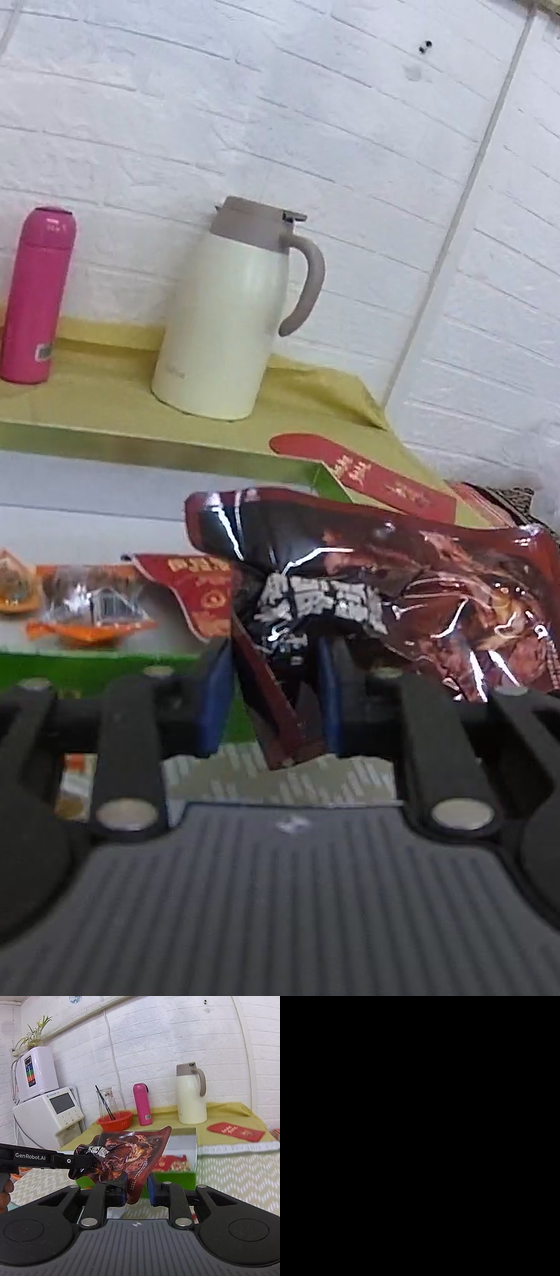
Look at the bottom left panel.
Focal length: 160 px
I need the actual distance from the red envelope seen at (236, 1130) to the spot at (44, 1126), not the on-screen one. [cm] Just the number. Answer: 90.3
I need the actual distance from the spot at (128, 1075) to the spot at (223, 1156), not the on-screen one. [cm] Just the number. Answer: 60.4
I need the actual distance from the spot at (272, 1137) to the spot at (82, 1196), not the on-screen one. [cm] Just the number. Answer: 55.4
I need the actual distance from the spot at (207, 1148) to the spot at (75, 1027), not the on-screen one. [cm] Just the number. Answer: 93.4
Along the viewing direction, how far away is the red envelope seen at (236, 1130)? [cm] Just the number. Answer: 49.1
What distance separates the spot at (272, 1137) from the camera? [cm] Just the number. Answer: 38.9
